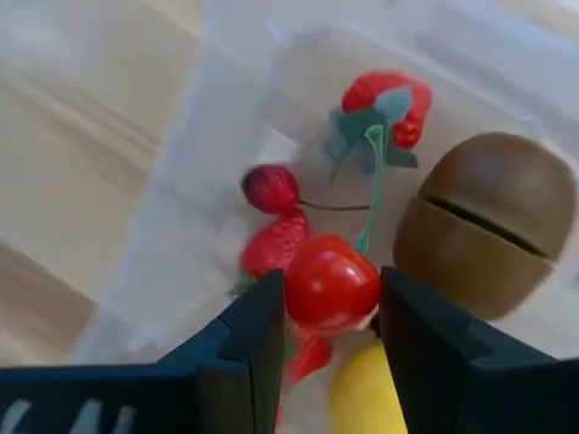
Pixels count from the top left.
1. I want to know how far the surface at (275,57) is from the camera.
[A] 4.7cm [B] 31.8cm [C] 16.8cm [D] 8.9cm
C
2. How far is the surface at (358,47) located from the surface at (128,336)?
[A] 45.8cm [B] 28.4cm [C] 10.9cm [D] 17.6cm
D
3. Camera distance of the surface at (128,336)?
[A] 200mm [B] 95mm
A
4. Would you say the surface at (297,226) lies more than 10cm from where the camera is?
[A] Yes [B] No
A
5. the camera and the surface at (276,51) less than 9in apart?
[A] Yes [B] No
A
